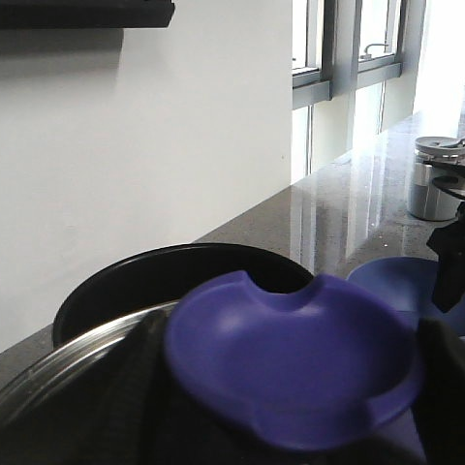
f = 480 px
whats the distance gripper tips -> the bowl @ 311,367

Approximately 15 mm

